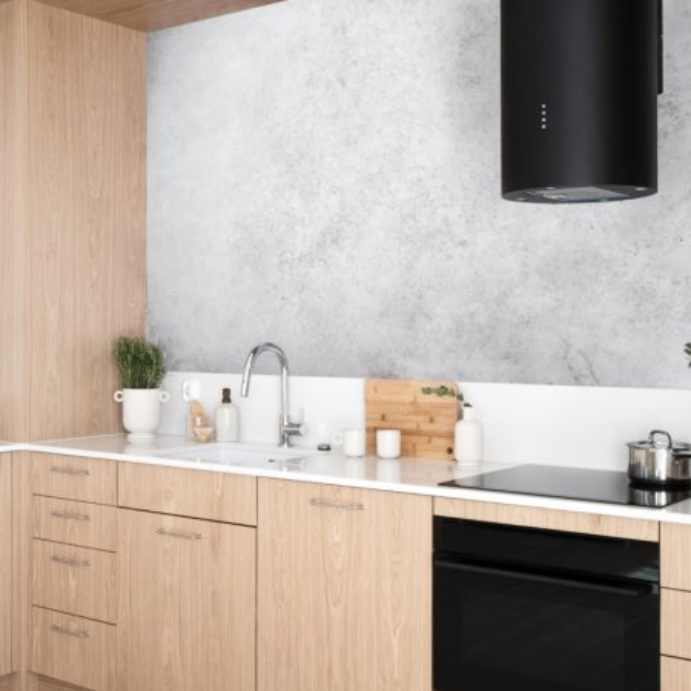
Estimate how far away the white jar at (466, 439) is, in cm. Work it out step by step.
Edges: (468, 405), (468, 465)
Physical size ≈ 18.2 cm
Size in pixels = 465 − 405 = 60 px
Focal length ≈ 1090 px
Distance = focal length × physical size / size in pixels = 1090 × 18.2 / 60 = 330.6 cm
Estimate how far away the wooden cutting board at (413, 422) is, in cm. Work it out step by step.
Edges: (363, 412), (460, 412)
Physical size ≈ 30.9 cm
Size in pixels = 460 − 363 = 97 px
Distance = focal length × physical size / size in pixels = 1090 × 30.9 / 97 = 347.2 cm
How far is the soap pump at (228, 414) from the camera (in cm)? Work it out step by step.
Edges: (226, 387), (226, 442)
Physical size ≈ 19.7 cm
Size in pixels = 442 − 387 = 55 px
Distance = focal length × physical size / size in pixels = 1090 × 19.7 / 55 = 390.4 cm
